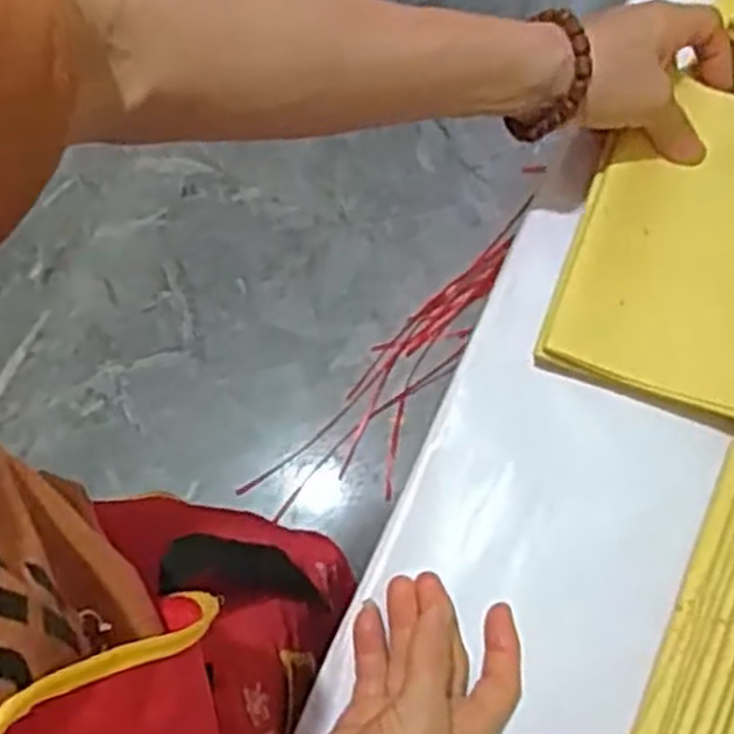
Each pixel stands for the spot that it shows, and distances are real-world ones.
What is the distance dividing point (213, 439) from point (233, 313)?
19.6 cm

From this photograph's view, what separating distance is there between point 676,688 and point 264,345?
1.081m

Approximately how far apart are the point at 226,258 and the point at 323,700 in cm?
109.3

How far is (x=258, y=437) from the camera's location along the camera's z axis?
1.401 metres

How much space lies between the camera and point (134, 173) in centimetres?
152.4

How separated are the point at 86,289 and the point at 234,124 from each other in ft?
3.731

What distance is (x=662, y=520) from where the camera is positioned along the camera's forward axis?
1.618 feet

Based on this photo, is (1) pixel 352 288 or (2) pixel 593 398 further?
(1) pixel 352 288

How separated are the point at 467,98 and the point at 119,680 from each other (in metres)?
0.283

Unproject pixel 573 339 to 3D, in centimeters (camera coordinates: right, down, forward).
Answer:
(10.2, -1.3, 46.7)

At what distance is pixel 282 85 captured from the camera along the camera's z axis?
1.204 ft

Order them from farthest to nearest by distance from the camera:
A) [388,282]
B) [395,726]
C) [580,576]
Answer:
[388,282]
[580,576]
[395,726]

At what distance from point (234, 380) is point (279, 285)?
0.534 ft

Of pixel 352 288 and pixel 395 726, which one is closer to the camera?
pixel 395 726

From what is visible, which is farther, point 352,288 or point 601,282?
point 352,288

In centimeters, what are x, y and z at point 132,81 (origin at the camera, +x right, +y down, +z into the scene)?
(-8.1, -9.9, 33.7)

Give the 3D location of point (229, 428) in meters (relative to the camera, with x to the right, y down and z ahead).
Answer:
(-0.202, 0.091, 1.405)

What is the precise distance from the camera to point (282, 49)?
0.362 metres

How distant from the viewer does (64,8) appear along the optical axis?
0.302 m

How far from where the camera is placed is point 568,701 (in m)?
0.468

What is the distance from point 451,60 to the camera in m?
0.401

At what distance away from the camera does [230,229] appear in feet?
4.858

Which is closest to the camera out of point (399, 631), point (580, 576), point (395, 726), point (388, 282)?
point (395, 726)
